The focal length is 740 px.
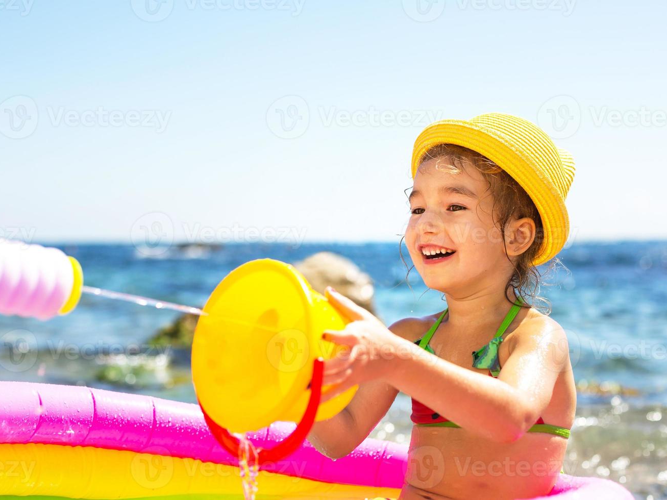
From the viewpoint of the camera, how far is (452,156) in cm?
232

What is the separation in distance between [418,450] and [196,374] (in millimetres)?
836

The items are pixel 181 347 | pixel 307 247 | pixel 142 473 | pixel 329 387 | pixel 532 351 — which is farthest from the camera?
pixel 307 247

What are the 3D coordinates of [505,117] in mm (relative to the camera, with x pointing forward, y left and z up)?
(2356, -549, 423)

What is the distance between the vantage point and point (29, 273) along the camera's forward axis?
1.32 m

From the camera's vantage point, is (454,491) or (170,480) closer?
(454,491)

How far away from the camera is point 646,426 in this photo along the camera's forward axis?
5.52 m

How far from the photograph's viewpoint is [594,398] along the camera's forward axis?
644 cm

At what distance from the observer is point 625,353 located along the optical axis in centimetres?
814

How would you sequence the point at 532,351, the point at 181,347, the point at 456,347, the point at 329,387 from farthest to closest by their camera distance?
the point at 181,347 → the point at 456,347 → the point at 532,351 → the point at 329,387

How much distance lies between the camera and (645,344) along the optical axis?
8.91 meters

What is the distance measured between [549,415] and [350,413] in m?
0.63

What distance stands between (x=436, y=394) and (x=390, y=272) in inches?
718

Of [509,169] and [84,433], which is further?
[84,433]

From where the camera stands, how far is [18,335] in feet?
34.3

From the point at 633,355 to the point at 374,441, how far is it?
6012 millimetres

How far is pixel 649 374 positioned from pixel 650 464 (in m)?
2.73

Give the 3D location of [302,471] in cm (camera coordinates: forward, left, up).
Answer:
(286, 12, -86)

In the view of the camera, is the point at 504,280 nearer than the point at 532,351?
No

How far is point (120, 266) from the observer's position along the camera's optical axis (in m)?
23.6

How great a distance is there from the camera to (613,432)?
5385mm

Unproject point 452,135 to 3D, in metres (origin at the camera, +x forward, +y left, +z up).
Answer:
(2.32, -0.37, 0.36)

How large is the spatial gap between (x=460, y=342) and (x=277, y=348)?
0.88m
